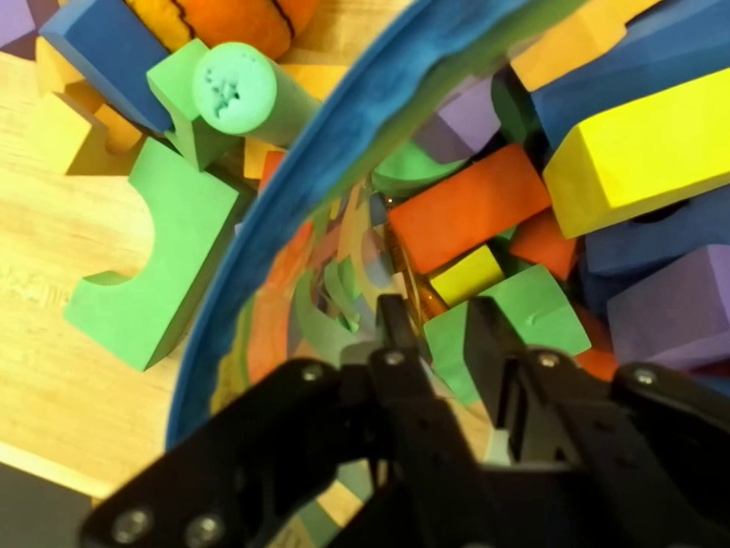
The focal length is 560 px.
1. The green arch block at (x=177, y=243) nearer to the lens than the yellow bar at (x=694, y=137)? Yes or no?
no
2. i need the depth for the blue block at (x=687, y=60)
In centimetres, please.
That's 23.7 centimetres.
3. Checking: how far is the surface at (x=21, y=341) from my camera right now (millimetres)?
Its depth is about 453 millimetres.
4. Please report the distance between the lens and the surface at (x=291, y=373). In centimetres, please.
About 11.6 centimetres from the camera.
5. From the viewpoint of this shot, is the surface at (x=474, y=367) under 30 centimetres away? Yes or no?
yes
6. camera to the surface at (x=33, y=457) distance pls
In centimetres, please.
47.1 centimetres or so.
